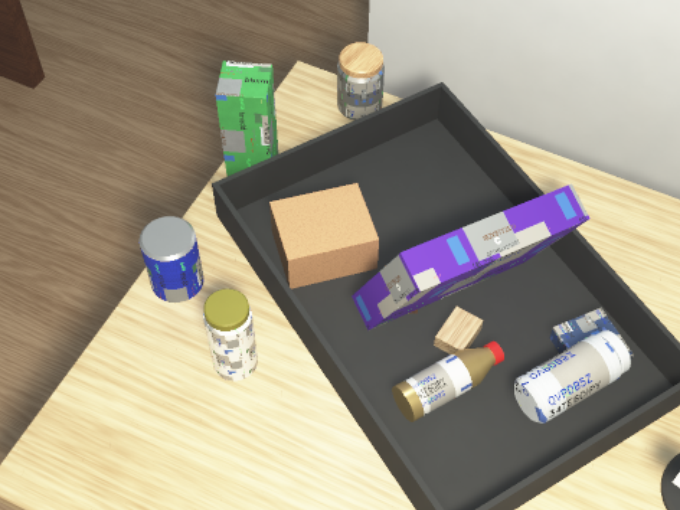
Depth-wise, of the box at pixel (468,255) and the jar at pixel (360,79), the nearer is the box.
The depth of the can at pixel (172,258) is 1.31 meters.
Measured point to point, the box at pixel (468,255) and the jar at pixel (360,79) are 0.44 meters apart.
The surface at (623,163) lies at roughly 1.95 meters from the camera.
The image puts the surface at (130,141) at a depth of 2.52 meters.
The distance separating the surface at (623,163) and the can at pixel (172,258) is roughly 1.02 meters.
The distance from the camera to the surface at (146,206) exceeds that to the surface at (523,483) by 1.24 meters.
